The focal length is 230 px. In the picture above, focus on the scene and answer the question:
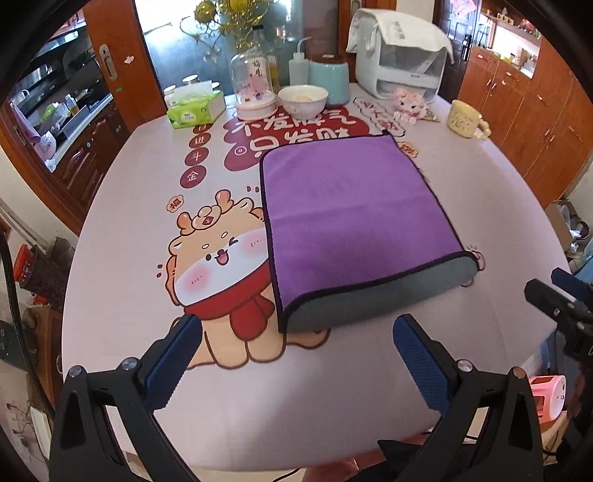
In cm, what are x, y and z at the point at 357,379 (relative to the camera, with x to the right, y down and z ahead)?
(6.9, 14.4, 22.0)

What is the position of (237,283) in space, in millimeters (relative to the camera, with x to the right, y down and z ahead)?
(-74, 41, 283)

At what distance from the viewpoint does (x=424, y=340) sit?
3.20 inches

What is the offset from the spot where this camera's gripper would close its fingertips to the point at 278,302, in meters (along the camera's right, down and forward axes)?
(-0.019, 0.026, 0.137)

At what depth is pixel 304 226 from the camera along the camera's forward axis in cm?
31.5

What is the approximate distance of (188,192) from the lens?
14.59 inches

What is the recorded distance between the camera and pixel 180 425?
0.630 feet

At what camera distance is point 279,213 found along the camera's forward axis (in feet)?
1.076

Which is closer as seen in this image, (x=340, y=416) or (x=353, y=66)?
(x=340, y=416)

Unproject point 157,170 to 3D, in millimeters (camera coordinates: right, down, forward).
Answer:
(-303, -178, 416)

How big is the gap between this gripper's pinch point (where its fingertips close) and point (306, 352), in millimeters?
135

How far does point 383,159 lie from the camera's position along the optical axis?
1.257ft

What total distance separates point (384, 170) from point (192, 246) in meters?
0.344

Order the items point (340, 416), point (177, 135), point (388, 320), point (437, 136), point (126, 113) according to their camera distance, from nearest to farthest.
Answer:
1. point (340, 416)
2. point (388, 320)
3. point (437, 136)
4. point (177, 135)
5. point (126, 113)

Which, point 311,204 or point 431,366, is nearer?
point 431,366

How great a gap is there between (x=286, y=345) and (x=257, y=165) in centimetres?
30.7

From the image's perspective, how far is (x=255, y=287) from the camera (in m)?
0.280

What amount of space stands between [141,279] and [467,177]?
647mm

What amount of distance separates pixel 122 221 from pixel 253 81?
1.374 feet

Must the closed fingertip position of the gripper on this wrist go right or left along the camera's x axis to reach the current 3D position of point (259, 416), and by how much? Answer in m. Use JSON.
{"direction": "left", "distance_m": 0.039}

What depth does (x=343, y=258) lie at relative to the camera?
0.288 metres

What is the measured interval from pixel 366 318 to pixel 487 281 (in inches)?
8.64

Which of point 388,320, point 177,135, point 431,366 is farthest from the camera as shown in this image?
point 177,135

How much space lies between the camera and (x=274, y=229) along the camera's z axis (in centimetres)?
31.4

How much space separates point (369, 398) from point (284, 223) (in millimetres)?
252

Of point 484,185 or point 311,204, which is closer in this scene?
point 311,204

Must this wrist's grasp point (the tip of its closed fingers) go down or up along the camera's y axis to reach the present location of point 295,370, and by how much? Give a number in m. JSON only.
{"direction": "down", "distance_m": 0.097}
